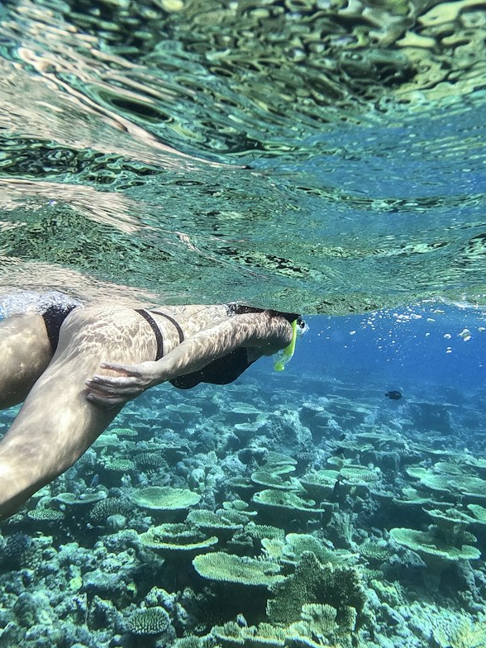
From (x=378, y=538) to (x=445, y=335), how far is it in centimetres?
4467

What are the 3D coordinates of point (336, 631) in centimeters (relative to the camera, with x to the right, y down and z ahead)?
(110, 360, 573)

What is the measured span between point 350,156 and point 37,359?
4636mm

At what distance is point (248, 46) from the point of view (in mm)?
4095

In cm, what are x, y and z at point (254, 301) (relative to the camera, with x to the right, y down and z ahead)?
(34, -77, 1484)

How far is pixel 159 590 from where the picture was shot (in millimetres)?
6395

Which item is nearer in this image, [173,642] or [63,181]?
[173,642]

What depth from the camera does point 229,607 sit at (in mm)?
6082

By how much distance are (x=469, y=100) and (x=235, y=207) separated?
12.1 ft

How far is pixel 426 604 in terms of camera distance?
778cm

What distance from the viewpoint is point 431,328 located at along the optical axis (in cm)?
4193

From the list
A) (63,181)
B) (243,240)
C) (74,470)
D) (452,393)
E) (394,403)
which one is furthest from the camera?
(452,393)

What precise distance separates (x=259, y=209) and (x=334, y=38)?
12.4 ft

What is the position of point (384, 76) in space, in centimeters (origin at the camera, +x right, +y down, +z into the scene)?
(140, -246, 451)

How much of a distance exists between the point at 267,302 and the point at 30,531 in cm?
947

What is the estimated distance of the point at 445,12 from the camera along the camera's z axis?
3.77m

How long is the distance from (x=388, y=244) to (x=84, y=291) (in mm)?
8236

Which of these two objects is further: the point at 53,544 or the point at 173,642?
the point at 53,544

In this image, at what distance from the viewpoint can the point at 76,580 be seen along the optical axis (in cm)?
678

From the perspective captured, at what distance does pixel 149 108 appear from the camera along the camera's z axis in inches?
199

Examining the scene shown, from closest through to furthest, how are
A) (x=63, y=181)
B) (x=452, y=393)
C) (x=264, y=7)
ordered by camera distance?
(x=264, y=7)
(x=63, y=181)
(x=452, y=393)

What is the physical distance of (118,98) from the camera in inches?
191

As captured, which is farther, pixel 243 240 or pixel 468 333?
pixel 468 333
